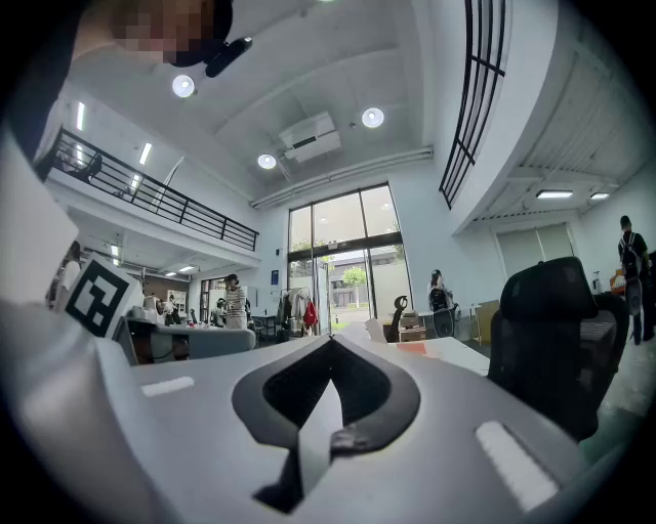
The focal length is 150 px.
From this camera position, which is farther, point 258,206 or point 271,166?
point 258,206

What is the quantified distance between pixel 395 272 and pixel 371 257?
27.56 inches

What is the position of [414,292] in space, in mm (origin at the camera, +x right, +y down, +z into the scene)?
(1816, 711, 3061)

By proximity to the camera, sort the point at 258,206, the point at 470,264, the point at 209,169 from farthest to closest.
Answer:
the point at 258,206
the point at 209,169
the point at 470,264

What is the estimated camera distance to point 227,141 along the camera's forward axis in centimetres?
319.3

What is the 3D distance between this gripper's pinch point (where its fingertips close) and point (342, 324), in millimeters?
4247

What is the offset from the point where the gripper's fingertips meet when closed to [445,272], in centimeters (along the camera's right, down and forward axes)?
(244.4, 23.2, 272.9)

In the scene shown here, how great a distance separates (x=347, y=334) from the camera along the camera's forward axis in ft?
11.918

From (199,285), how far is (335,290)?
22.310 ft

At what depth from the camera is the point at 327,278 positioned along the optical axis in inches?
174.80

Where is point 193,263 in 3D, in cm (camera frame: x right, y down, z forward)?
(-454.2, 13.9, 412.2)

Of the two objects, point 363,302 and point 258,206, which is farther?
point 258,206

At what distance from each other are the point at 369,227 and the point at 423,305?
230.7 centimetres

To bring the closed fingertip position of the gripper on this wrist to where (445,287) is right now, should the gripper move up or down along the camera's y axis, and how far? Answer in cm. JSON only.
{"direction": "down", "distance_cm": 39.7}

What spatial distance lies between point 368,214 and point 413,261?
175.2cm

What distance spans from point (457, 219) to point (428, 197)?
1.101m

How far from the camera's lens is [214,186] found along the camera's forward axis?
3.563m

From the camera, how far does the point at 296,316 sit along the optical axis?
11.375ft

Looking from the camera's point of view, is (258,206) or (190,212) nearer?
(190,212)

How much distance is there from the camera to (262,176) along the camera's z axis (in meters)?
4.688

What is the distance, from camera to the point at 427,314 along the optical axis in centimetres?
244.2

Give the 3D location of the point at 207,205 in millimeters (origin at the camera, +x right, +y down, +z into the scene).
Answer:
(-3275, -1447, 3355)

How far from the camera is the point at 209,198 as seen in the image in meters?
3.416

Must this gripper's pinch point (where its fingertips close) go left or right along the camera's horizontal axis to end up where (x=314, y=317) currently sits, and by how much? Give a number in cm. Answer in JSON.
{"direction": "left", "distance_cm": 37.3}

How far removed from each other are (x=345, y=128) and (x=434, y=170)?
2.551 meters

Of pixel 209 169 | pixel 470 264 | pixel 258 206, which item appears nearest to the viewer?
pixel 470 264

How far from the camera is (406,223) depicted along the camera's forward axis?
11.255 feet
